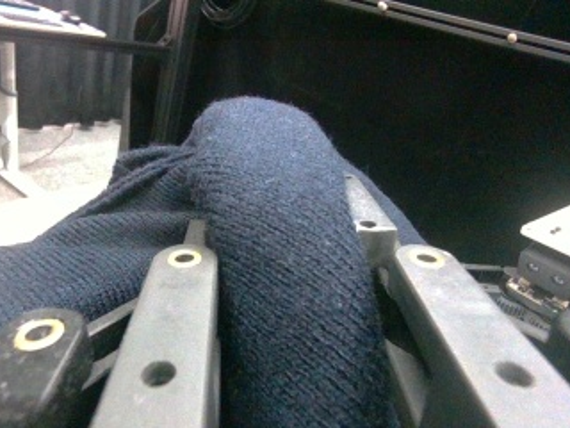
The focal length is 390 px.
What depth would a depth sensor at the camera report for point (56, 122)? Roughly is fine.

89 inches

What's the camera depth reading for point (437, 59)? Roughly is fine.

45 inches

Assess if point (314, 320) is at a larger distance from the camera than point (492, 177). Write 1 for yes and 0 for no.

0

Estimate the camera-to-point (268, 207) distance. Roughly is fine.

3 inches

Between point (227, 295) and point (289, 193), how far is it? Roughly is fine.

1 inch

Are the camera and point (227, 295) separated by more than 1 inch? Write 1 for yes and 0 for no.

1

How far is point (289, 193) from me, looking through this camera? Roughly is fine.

3 inches

